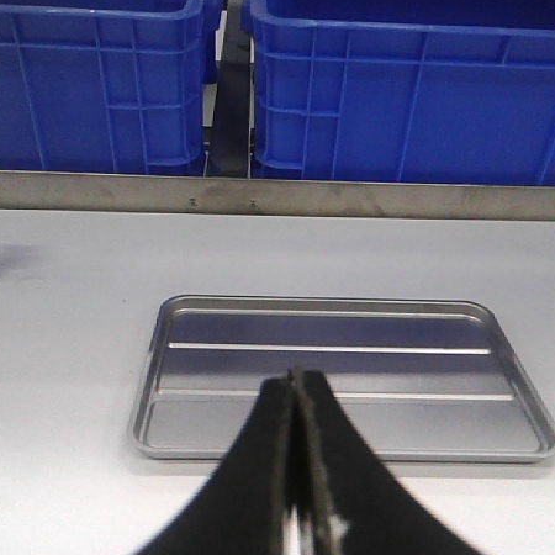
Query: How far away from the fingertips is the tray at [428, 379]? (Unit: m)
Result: From the end effector fingertips to the tray at [428, 379] it is 0.290 m.
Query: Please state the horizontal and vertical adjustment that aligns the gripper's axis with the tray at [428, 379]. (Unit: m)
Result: The in-plane displacement from the gripper axis to the tray at [428, 379] amounts to 0.088 m right and 0.139 m down.
